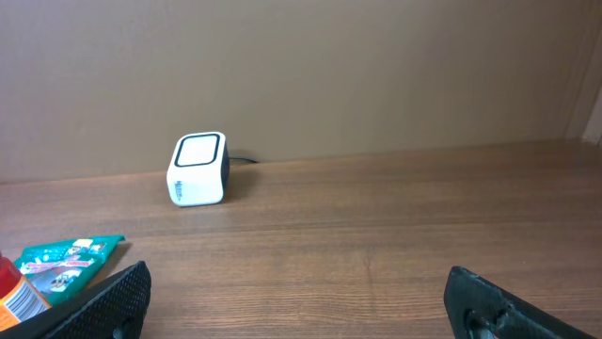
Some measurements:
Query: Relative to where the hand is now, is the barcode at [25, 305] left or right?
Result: left
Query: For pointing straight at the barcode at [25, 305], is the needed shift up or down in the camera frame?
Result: Down from the camera's view.
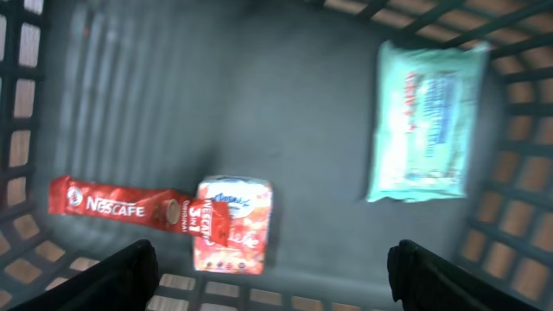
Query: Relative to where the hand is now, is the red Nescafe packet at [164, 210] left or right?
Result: left
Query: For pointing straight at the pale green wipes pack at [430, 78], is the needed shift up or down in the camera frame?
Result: Up from the camera's view.
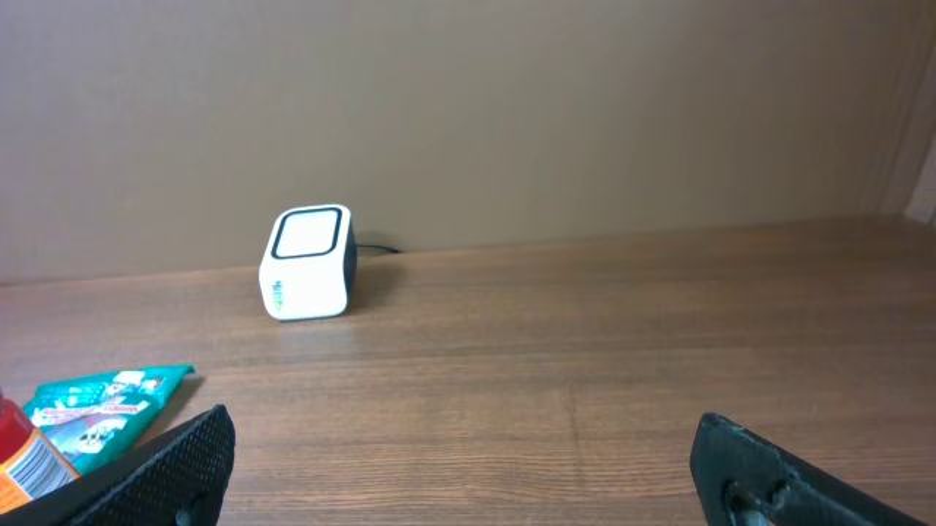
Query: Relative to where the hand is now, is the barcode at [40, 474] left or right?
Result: left
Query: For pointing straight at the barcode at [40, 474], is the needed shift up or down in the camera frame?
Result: Down from the camera's view.
